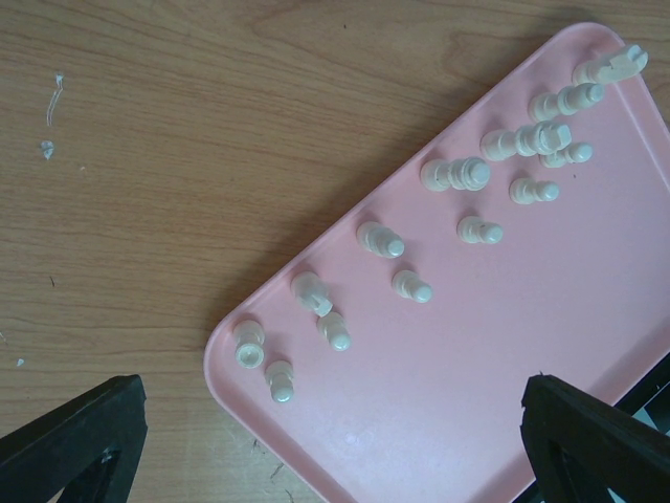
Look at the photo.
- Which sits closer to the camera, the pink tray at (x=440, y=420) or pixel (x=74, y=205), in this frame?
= pixel (x=74, y=205)
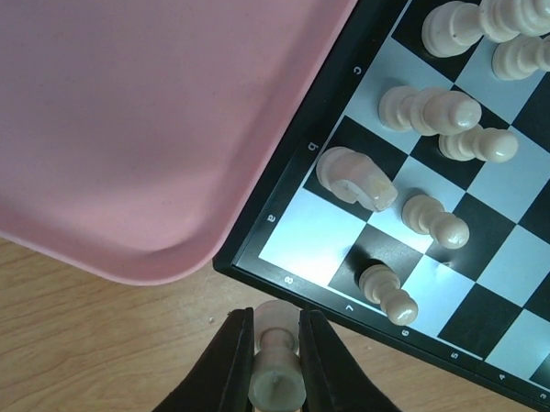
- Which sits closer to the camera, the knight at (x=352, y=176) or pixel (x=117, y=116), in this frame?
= knight at (x=352, y=176)
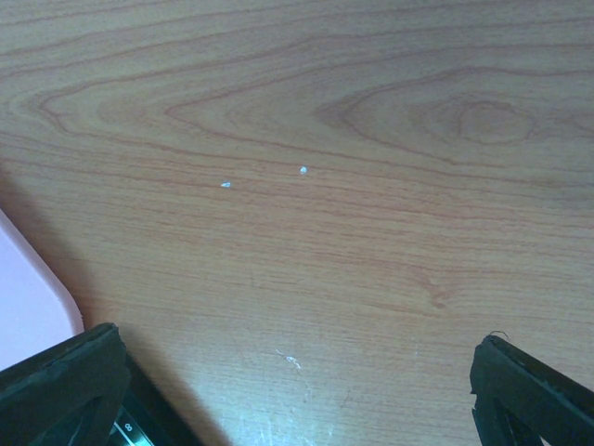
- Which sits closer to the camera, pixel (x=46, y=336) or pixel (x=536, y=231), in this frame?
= pixel (x=536, y=231)
